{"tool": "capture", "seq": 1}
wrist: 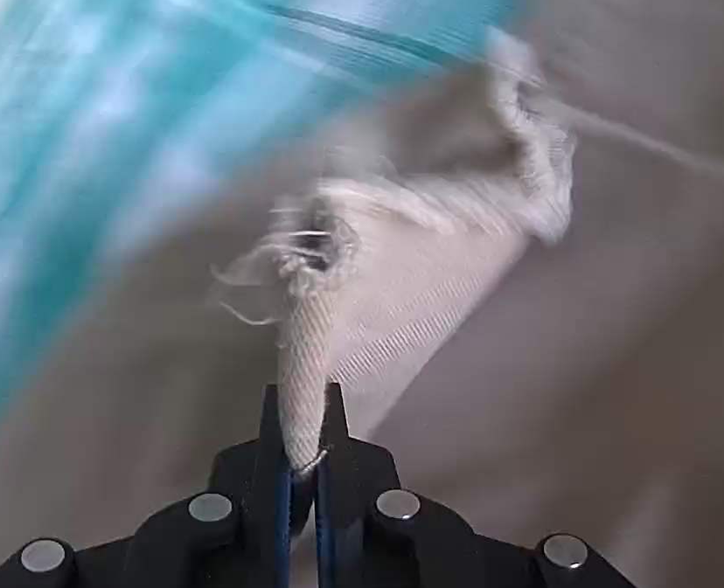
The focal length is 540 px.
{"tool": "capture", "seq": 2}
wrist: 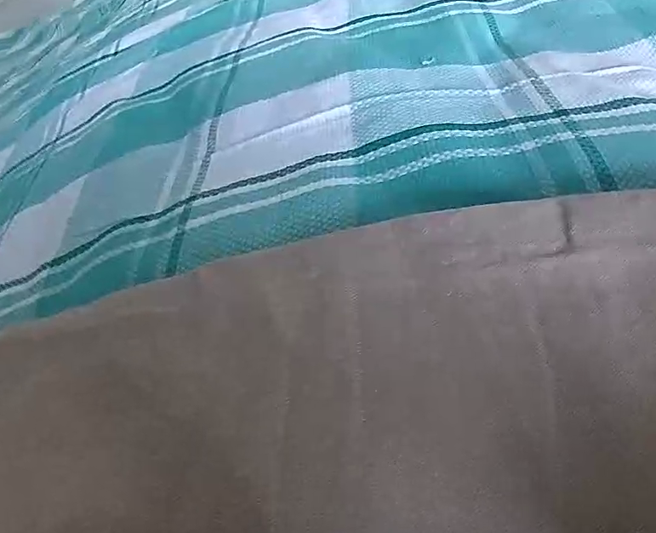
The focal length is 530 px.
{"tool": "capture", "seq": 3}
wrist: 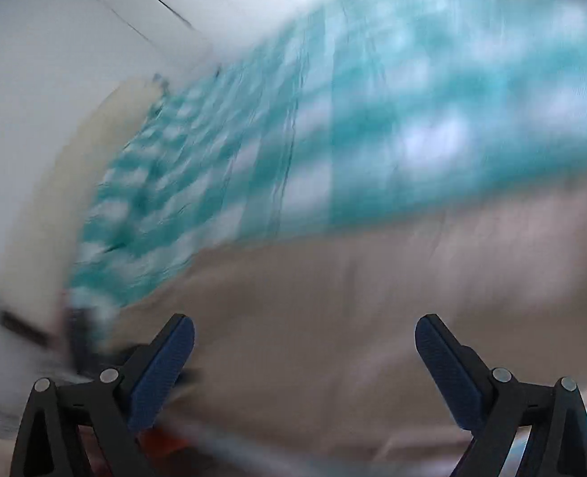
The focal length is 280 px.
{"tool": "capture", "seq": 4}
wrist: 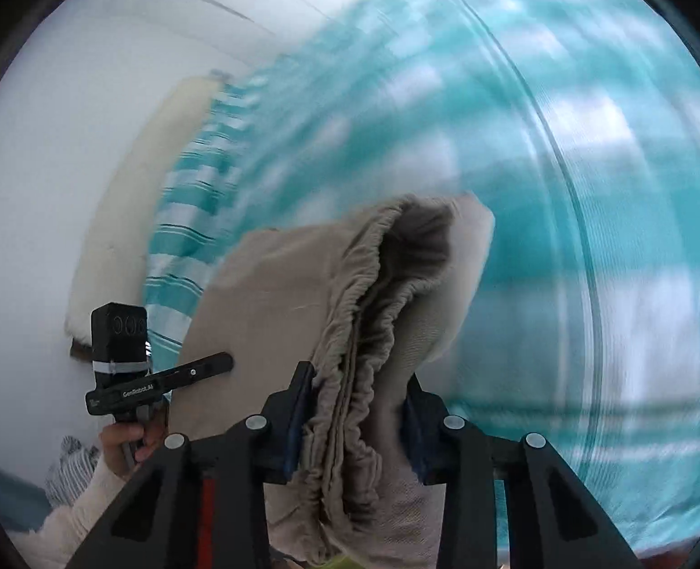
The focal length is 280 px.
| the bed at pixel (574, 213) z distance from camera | 0.146 m |
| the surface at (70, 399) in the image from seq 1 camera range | 0.182 m |
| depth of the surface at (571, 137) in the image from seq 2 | 0.192 m |
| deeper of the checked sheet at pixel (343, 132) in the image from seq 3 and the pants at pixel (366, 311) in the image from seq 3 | the checked sheet |
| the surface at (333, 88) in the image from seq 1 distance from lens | 0.188 m |
